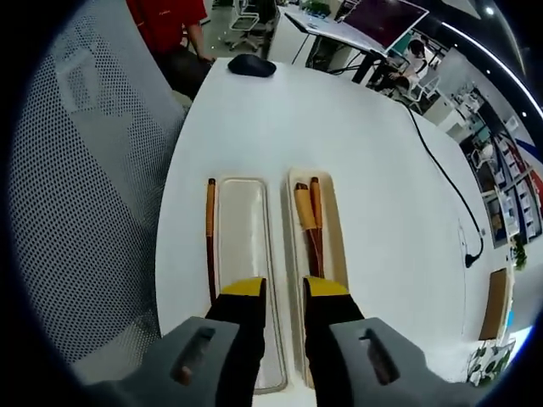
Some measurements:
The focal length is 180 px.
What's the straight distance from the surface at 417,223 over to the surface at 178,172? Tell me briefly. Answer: The 3D distance between the surface at 417,223 and the surface at 178,172 comes to 0.362 meters.
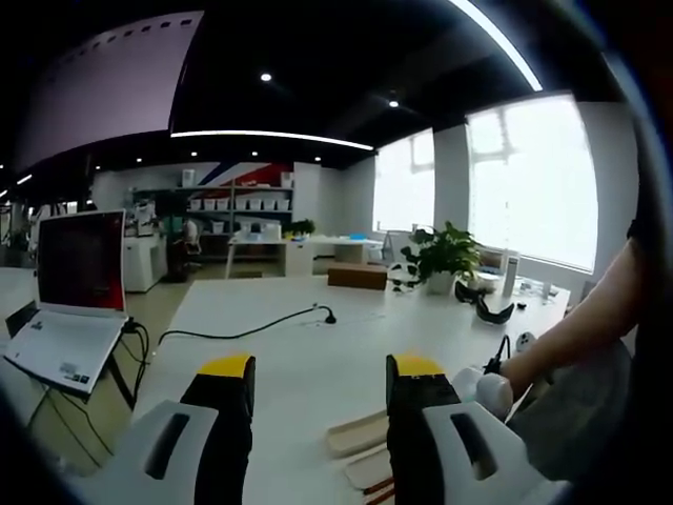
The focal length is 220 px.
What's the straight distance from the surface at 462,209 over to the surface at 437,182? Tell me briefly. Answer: The 3D distance between the surface at 462,209 and the surface at 437,182 comes to 0.762 meters.
